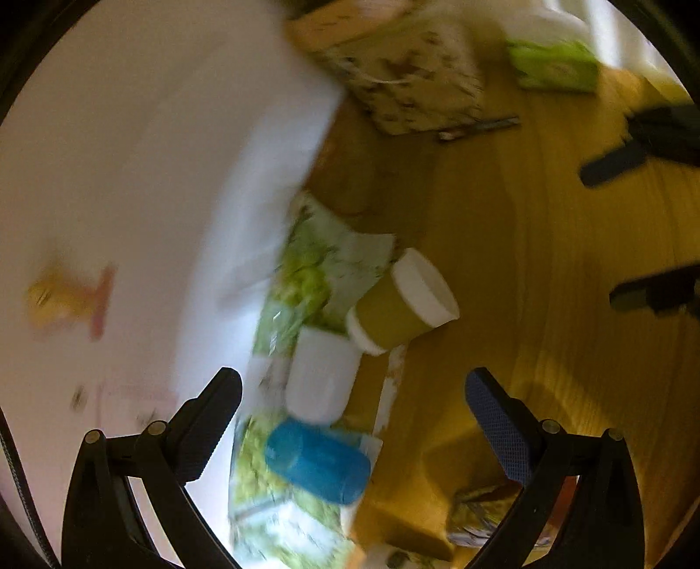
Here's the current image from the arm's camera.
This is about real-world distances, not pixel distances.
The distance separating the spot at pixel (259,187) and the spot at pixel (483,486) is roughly 35.6 centimeters.
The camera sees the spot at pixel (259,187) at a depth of 22.4 centimeters.
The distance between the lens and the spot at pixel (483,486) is 18.2 centimeters.
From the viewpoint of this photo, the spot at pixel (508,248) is 23.8 centimeters away.
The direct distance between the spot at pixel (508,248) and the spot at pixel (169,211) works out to 30.5 centimeters.
